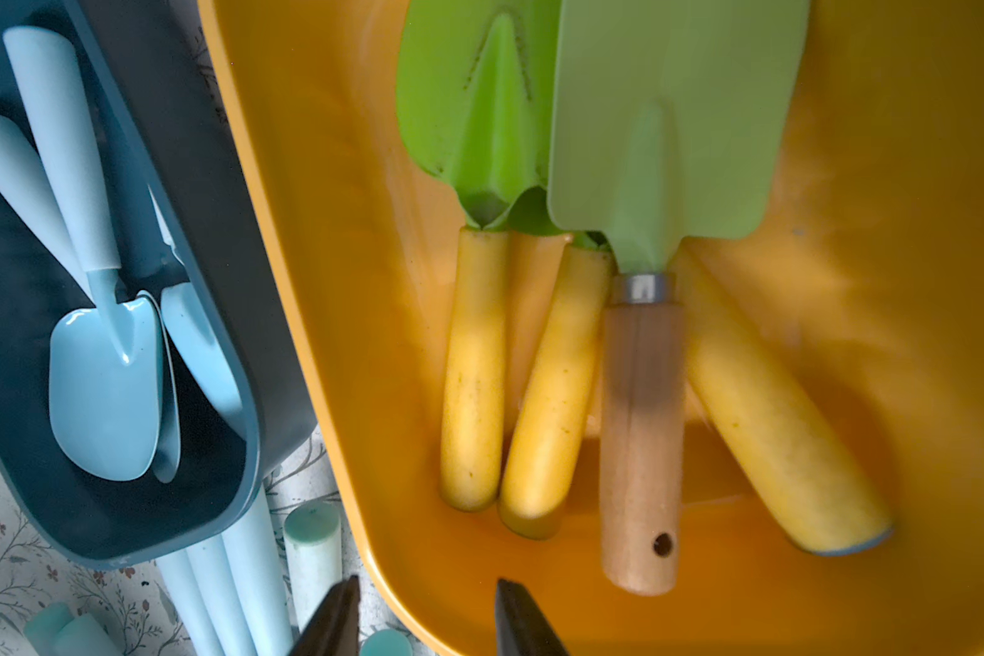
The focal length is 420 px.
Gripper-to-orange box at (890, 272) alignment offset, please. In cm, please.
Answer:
11.9 to the right, 5.9 up
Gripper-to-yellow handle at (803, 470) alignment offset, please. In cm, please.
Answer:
10.1 to the right, 1.3 up
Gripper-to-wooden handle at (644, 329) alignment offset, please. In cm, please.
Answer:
5.9 to the right, 4.3 up
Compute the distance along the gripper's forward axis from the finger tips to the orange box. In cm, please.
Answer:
4.6
